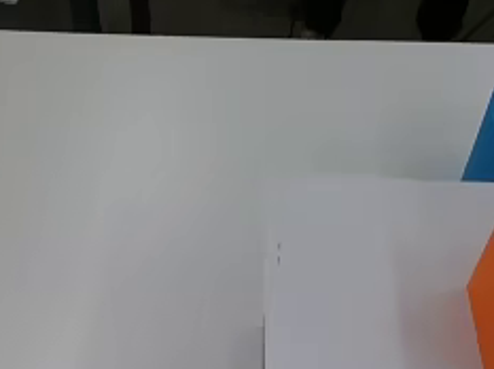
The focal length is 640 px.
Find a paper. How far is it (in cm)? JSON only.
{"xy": [374, 257], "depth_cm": 31.7}
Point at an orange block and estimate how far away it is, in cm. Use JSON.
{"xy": [490, 280], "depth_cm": 27.8}
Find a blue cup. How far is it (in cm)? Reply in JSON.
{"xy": [488, 164], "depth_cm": 51.5}
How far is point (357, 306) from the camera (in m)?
0.298
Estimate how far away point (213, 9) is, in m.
2.588
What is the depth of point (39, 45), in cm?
76.6
